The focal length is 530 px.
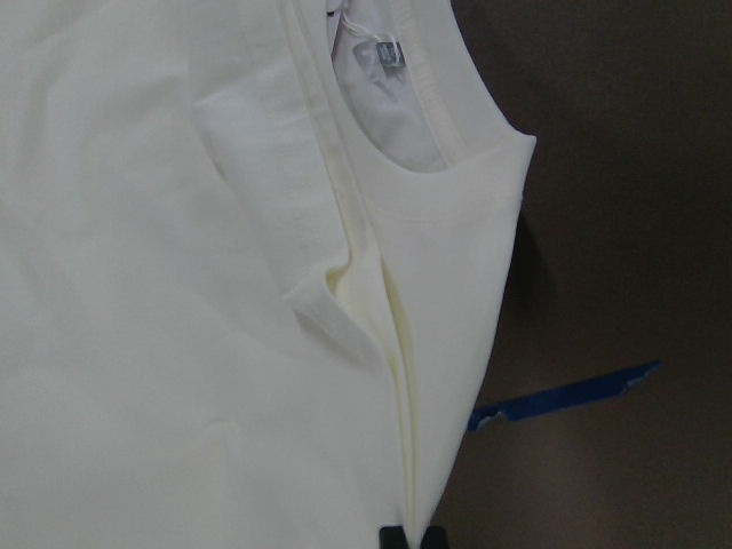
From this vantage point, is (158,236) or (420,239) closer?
(420,239)

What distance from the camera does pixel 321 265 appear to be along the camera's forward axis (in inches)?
8.56

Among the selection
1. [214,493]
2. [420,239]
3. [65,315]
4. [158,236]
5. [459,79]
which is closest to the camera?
[420,239]

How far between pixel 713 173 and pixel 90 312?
331 millimetres

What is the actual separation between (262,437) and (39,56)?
0.274 metres

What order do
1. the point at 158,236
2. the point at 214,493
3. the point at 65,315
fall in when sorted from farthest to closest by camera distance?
the point at 65,315
the point at 158,236
the point at 214,493

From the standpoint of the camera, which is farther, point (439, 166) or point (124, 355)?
point (124, 355)

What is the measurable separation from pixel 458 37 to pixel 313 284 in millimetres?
128

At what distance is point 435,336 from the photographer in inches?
6.81

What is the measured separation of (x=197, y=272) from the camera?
0.904 feet

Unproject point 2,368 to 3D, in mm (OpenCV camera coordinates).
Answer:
(-232, 61, 335)

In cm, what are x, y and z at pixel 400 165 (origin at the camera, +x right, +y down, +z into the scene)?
(1.4, -4.5, 22.3)

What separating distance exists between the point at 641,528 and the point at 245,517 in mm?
178

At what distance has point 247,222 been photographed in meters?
0.258

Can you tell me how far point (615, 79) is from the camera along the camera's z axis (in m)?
0.217

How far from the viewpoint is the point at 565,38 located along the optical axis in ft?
0.730

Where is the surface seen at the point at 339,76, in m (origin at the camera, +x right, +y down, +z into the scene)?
(-0.013, -0.087, 0.234)

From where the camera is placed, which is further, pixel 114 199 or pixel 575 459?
pixel 114 199

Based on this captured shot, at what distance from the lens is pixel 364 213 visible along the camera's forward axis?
21.4 cm

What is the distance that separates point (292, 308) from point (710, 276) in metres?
0.173

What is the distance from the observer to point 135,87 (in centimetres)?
30.2

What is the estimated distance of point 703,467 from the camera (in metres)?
0.215

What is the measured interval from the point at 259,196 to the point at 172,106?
0.096 metres
